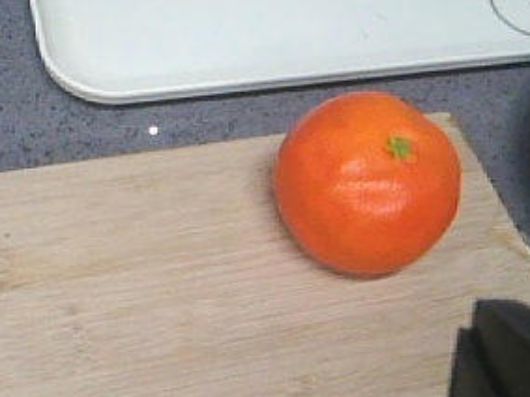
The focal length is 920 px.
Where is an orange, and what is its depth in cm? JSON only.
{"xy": [369, 173], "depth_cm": 34.0}
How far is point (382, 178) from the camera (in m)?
0.339
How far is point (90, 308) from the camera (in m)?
0.349
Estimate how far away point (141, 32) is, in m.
0.456
